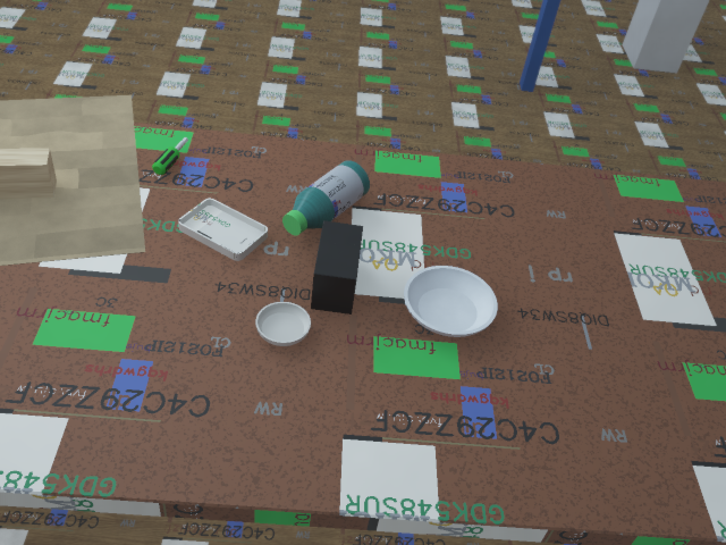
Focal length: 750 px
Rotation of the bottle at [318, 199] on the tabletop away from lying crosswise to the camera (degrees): 54°
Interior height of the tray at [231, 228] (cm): 1.0 cm
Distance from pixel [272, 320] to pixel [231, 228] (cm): 16.7 cm
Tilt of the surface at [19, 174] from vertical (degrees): 0°
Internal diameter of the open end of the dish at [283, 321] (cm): 5.7 cm
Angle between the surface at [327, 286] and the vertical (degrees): 0°
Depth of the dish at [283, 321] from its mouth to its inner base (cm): 1.1 cm
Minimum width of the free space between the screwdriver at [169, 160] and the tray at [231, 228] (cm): 8.3 cm
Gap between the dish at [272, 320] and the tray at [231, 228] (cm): 9.3 cm
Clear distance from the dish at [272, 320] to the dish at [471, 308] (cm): 11.4 cm
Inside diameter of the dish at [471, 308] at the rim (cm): 10.3 cm
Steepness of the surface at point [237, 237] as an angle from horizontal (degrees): 0°
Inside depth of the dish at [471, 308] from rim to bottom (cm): 1.9 cm
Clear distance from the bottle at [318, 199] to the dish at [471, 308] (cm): 13.5 cm
